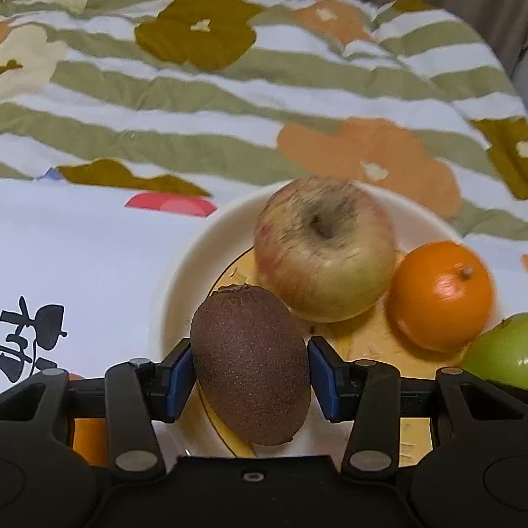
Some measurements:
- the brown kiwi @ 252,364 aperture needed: 0.042 metres
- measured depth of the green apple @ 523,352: 0.139 metres
